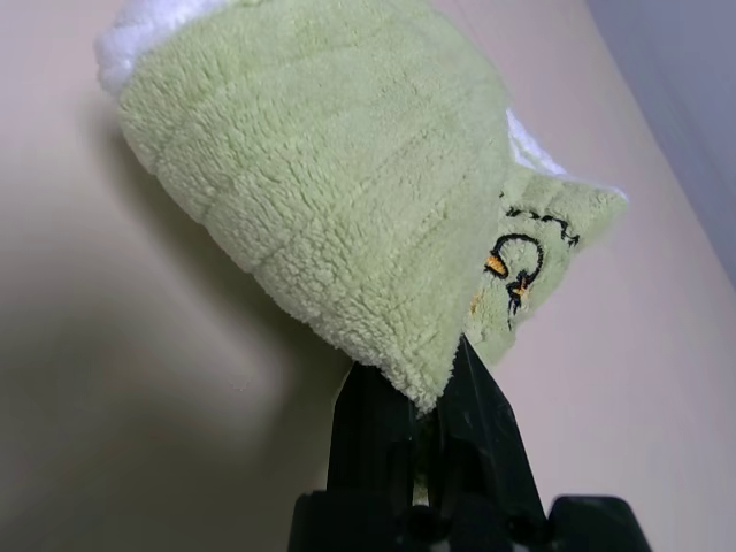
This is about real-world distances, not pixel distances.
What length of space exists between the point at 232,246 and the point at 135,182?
5.9 centimetres

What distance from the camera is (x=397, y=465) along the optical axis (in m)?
0.074

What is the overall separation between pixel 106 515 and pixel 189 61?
94 mm

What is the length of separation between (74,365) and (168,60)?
0.068 m

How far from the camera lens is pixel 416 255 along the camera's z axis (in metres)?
0.087

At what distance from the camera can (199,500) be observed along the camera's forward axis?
109 millimetres

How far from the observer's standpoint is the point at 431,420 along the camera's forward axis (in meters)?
0.081

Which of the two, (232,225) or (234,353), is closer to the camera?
(232,225)

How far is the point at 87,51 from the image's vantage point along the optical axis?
0.418ft

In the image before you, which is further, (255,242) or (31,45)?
(31,45)

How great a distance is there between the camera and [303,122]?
8.5cm

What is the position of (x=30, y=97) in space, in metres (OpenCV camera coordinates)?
(-0.085, -0.047, 0.113)

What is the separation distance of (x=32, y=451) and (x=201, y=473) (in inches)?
1.43

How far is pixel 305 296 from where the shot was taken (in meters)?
0.082

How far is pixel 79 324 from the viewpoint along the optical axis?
0.340 feet

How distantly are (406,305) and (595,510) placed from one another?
4.2 cm

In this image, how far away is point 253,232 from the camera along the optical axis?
8.2 cm

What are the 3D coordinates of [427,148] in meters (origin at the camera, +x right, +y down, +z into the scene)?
(0.013, -0.028, 0.096)

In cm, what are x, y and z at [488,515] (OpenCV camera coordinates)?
(1.7, 3.2, 6.2)

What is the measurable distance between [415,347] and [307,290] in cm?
2.2

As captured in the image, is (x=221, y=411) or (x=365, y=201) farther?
(x=221, y=411)
